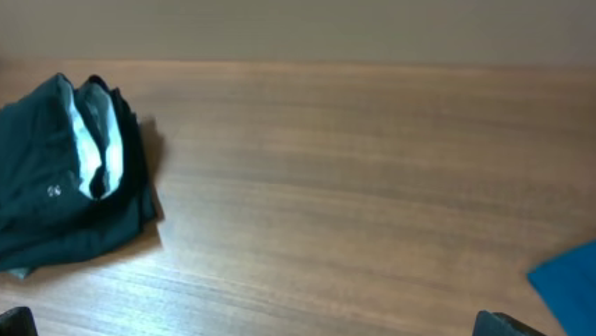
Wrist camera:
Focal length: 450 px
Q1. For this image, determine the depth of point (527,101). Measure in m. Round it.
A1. Around 0.60 meters.

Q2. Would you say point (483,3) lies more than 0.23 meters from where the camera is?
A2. Yes

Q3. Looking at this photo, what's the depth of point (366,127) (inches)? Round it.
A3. It's about 25 inches away.

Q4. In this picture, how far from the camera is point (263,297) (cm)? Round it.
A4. Looks like 51 centimeters.

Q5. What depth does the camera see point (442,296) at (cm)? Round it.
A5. About 48 centimeters.

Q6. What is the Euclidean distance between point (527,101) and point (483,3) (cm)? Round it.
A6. Around 14 centimeters.

